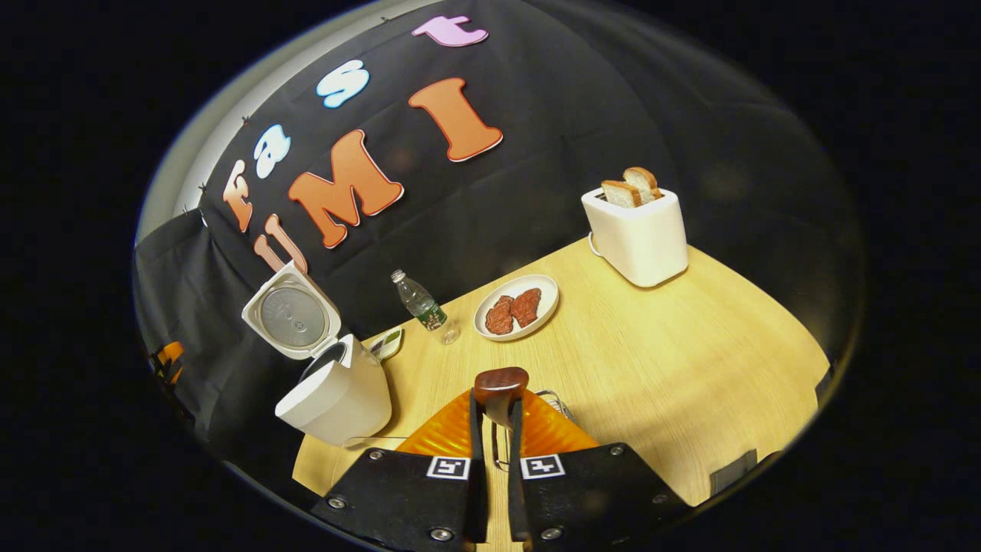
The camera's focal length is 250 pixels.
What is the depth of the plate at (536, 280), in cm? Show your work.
Real size ≈ 20.2 cm
Edge pixels: (476, 329), (557, 288)
Size in the image = √((557 − 476)² + (329 − 288)²) = 91 px
Distance from the camera = focal length × real size ÷ size in the image = 250 × 20.2 ÷ 91 = 55.5 cm
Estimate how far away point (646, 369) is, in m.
0.254
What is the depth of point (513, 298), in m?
0.573
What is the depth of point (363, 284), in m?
0.784
